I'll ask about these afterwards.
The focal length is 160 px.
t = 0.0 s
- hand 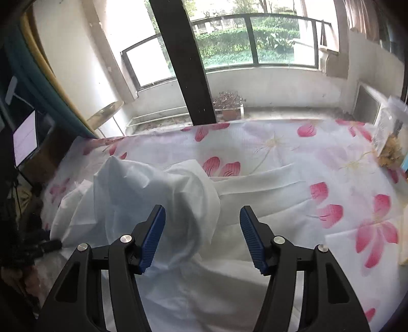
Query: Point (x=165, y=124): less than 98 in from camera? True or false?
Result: True
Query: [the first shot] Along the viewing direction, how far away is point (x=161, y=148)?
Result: 11.8 in
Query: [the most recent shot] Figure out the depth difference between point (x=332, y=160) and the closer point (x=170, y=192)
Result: 1.4 in
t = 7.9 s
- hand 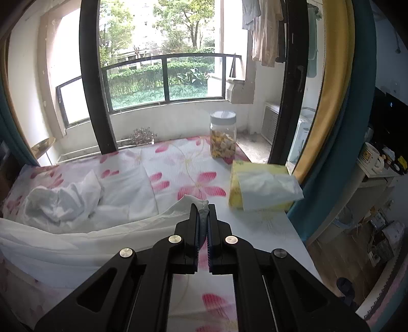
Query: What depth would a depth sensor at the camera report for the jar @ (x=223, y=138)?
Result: 14.9 in
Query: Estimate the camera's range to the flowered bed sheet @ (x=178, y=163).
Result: 15.5 in
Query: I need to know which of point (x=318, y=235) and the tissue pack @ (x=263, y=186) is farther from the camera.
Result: Point (x=318, y=235)
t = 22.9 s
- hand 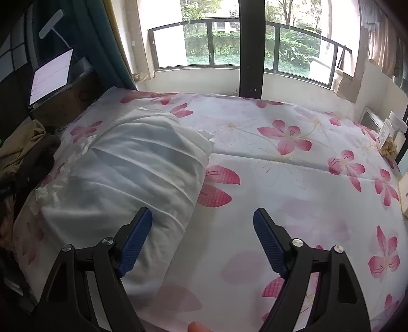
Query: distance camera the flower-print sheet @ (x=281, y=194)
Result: 6.9 in
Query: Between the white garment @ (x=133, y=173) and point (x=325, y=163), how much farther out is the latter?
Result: 2.7 in
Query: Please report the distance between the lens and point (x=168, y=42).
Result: 56.3 in
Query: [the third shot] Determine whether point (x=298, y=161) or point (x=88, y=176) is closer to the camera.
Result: Point (x=88, y=176)
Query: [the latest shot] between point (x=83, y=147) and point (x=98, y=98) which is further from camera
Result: Point (x=98, y=98)
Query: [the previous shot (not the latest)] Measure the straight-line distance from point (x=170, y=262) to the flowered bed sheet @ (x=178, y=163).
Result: 13.2 in
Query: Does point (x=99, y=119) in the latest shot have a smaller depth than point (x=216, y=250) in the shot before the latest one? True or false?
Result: False
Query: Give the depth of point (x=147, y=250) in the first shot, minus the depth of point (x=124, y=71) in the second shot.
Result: -52.8 in
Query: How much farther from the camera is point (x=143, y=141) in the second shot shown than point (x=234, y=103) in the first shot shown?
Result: 9.4 in
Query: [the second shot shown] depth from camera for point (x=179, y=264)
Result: 2.6 in
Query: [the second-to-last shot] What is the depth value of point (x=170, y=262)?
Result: 2.5 in
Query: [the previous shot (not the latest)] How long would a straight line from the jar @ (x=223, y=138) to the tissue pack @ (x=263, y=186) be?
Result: 6.9 in
